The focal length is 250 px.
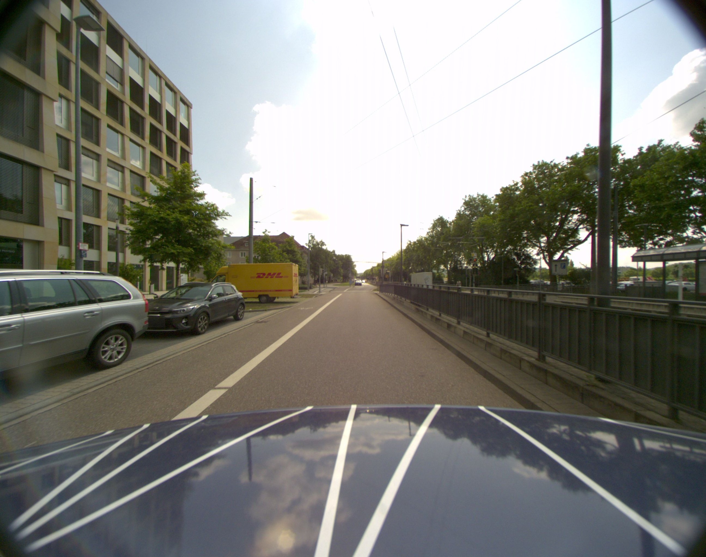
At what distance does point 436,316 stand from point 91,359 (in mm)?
8001

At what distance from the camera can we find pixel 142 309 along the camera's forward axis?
17.4ft

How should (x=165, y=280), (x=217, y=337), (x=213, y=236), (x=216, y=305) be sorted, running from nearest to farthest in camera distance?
(x=217, y=337), (x=216, y=305), (x=213, y=236), (x=165, y=280)

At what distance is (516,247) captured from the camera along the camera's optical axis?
36219 millimetres

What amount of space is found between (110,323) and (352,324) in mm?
6736

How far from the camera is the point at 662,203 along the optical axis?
20367mm

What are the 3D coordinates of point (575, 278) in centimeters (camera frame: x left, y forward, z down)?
(-2728, 3063, -41)

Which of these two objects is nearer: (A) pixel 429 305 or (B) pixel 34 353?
(B) pixel 34 353

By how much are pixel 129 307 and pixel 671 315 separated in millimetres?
18872

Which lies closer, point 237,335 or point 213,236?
point 237,335

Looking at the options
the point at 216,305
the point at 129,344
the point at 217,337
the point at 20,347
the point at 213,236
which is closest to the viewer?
the point at 20,347

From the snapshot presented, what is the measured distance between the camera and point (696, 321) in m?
9.67

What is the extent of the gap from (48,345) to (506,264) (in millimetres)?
48098

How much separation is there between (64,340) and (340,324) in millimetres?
6834

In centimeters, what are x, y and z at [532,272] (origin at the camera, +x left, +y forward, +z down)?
(-2900, 4044, -136)

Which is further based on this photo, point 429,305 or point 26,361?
point 429,305

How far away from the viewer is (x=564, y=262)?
103 feet

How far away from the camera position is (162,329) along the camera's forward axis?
21.3 feet

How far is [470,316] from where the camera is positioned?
5.54 meters

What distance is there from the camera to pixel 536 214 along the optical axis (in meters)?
28.4

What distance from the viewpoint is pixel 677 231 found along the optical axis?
2151 centimetres

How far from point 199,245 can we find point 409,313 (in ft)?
36.1

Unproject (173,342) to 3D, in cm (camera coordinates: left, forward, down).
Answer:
(517, 707, 174)
